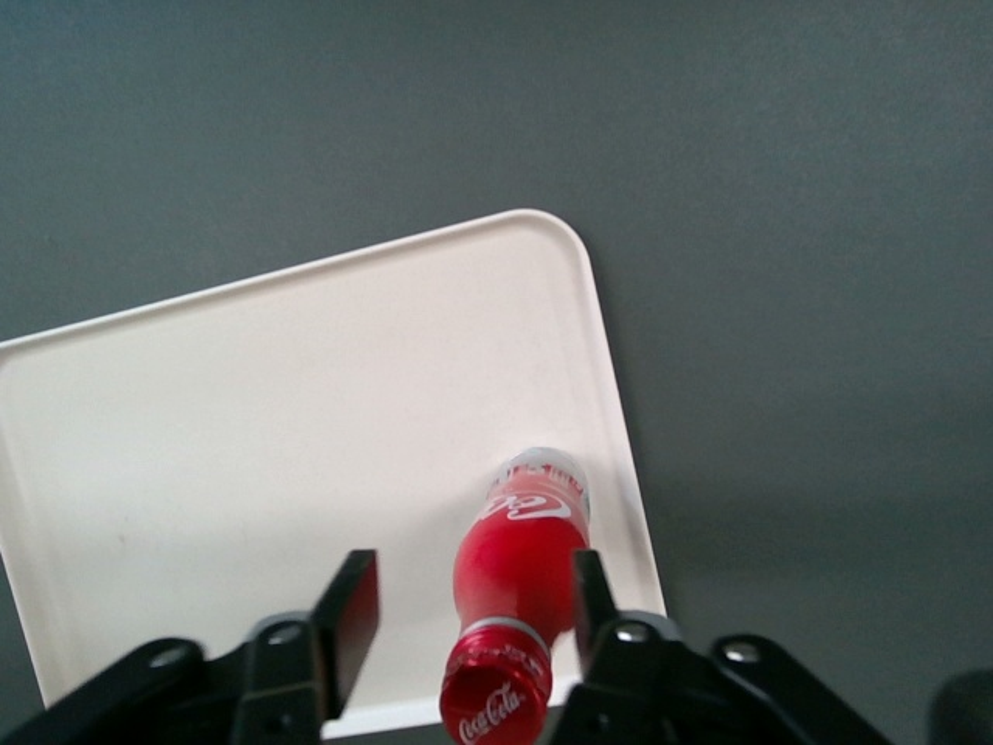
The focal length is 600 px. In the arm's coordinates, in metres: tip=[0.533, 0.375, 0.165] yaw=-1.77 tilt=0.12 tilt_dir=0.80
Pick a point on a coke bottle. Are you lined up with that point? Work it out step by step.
Coke bottle: pixel (520, 557)
Going straight down, the gripper lands at: (500, 495)
Offset right in the image ≈ 0.011 m
Offset up in the image ≈ -0.009 m
Image right, in the arm's axes = (cos(yaw), sin(yaw)) = (cos(-1.77), sin(-1.77)) = (-0.198, -0.980)
Image up, in the arm's axes = (-sin(yaw), cos(yaw)) = (0.980, -0.198)
Move = offset right × image right + offset up × image up = 0.011 × (-0.198, -0.980) + (-0.009) × (0.980, -0.198) = (-0.011, -0.009) m
Target = tip + move = (0.533, 0.375) + (-0.011, -0.009) = (0.522, 0.366) m
Length of the move = √((-0.011)² + (-0.009)²) = 0.014 m
Lined up (within 0.02 m)? 0.014 < 0.02, so yes
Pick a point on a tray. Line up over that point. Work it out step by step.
Tray: pixel (280, 435)
Going straight down, the gripper lands at: (500, 495)
Offset right in the image ≈ -0.134 m
Offset up in the image ≈ 0.010 m
Image right, in the arm's axes = (cos(yaw), sin(yaw)) = (cos(-1.77), sin(-1.77)) = (-0.198, -0.980)
Image up, in the arm's axes = (-sin(yaw), cos(yaw)) = (0.980, -0.198)
Move = offset right × image right + offset up × image up = -0.134 × (-0.198, -0.980) + 0.010 × (0.980, -0.198) = (0.036, 0.129) m
Target = tip + move = (0.533, 0.375) + (0.036, 0.129) = (0.569, 0.504) m
Length of the move = √(0.036² + 0.129²) = 0.134 m
Already lined up (within 0.02 m)? 0.134 ≥ 0.02, so no
